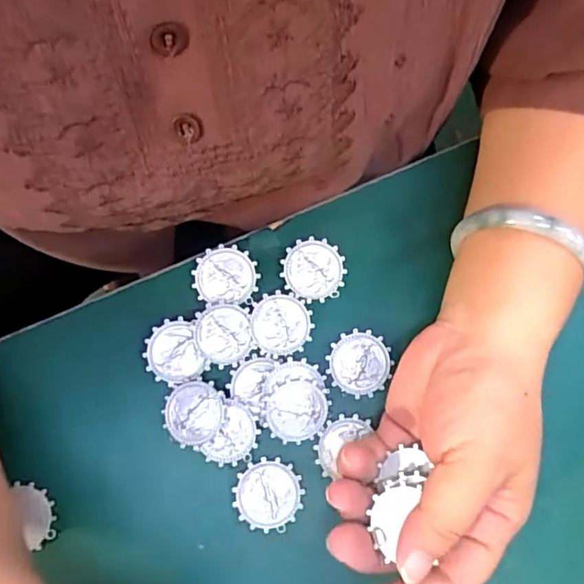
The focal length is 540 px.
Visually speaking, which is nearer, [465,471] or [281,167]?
[465,471]

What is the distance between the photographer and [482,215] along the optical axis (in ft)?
0.796

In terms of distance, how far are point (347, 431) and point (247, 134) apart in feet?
0.503

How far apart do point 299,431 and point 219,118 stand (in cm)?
15.5

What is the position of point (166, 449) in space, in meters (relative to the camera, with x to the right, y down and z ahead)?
(-0.063, 0.079, 0.280)

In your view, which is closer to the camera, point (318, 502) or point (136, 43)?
point (136, 43)

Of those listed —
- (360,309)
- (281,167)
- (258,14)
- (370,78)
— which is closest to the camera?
(258,14)

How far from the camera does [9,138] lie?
0.680ft

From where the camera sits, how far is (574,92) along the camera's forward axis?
0.242 metres

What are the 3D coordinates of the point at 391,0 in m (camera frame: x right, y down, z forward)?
(0.037, -0.108, 0.197)

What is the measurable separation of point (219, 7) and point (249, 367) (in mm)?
167

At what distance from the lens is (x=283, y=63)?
209 millimetres

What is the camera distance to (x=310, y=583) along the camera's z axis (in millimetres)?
267

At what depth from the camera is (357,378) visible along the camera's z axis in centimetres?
28.1

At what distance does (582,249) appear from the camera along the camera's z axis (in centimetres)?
22.9

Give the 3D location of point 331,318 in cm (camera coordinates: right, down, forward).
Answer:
(2.1, 1.4, 28.8)

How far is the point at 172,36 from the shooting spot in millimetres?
205

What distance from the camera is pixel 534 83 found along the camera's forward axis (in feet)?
0.832

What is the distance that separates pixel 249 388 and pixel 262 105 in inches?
5.48

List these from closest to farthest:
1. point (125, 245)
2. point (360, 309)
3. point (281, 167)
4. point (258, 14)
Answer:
1. point (258, 14)
2. point (281, 167)
3. point (360, 309)
4. point (125, 245)

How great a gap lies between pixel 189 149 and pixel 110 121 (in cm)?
3.3

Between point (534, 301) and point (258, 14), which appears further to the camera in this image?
point (534, 301)

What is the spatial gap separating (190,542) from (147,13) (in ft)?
0.779
